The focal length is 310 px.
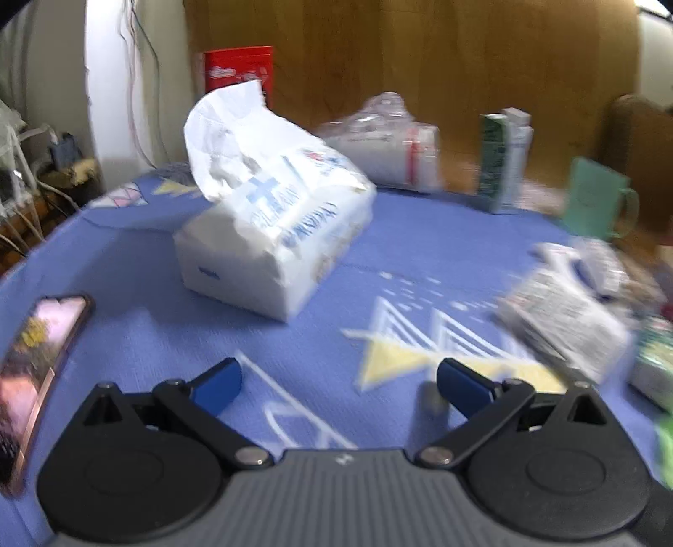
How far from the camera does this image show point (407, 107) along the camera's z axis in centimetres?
39.7

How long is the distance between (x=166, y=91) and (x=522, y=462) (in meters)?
0.711

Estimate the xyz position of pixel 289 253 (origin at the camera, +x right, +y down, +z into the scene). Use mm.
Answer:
(-28, -18, 158)

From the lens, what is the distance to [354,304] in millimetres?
190

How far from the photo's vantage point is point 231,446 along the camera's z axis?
0.207ft

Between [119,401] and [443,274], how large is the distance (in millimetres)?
210

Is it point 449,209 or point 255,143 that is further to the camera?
point 449,209

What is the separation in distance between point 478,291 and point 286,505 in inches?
7.62

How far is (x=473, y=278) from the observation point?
217mm

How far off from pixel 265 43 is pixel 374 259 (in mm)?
420

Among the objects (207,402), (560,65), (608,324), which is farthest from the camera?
(560,65)

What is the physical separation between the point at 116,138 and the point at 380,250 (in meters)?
0.591

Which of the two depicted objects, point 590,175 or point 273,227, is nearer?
point 273,227

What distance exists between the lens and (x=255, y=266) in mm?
160

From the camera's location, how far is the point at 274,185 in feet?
0.577

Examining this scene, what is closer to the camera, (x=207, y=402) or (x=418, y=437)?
(x=207, y=402)

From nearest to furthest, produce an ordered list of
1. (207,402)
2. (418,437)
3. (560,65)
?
(207,402)
(418,437)
(560,65)

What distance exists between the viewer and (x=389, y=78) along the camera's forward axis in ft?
1.238

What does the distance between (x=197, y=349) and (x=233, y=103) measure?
16.1 cm

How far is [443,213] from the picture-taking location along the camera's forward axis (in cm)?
31.9

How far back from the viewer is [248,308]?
0.180m

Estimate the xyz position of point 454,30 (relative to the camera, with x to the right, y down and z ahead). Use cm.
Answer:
(15.4, -35.5, 30.2)

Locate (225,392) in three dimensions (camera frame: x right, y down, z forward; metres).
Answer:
(-0.048, 0.043, 0.116)
